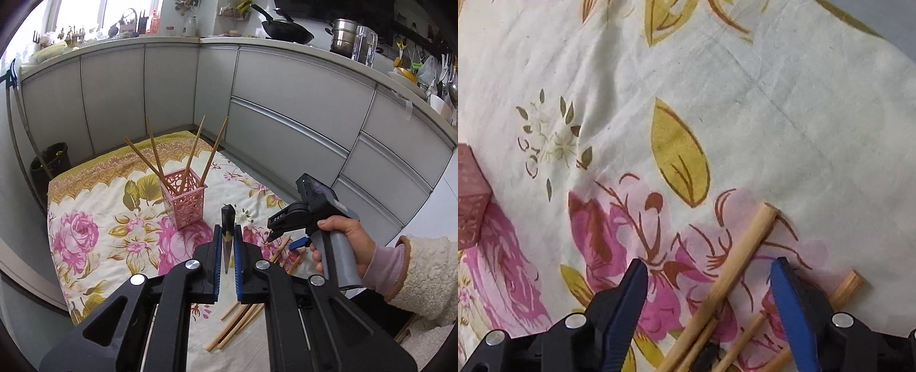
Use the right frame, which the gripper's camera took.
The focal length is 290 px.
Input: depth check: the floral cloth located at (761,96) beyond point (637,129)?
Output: no
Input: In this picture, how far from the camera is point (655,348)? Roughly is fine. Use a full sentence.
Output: Seen from the camera, point (655,348) lies at a depth of 15 cm.
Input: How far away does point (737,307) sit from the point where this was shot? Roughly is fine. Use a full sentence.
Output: Along the camera's viewing axis, point (737,307) is 13 cm out.
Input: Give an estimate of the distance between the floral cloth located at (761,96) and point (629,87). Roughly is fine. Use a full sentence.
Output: Point (629,87) lies at a distance from the floral cloth located at (761,96) of about 7 cm.
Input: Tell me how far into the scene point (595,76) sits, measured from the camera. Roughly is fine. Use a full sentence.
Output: Judging by eye, point (595,76) is 14 cm from the camera.
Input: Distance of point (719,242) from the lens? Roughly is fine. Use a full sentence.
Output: Seen from the camera, point (719,242) lies at a depth of 13 cm.
